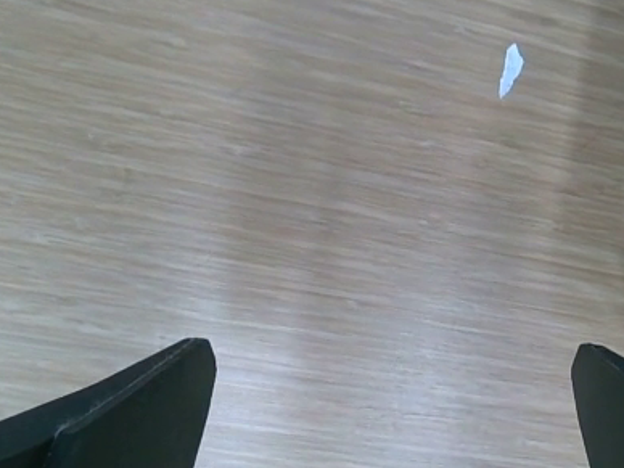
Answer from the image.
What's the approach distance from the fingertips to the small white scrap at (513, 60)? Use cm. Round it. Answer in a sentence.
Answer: To be level with the small white scrap at (513, 60), the gripper must still advance 23 centimetres.
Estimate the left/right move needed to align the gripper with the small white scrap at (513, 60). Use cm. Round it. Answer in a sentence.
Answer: In the left-right direction, the small white scrap at (513, 60) is displaced from the claw by 6 centimetres right.
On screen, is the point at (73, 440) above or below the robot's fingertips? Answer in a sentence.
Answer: The point at (73, 440) appears below the robot's fingertips in the shot.
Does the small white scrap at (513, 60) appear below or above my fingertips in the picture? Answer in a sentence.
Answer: The small white scrap at (513, 60) appears above the fingertips in the picture.
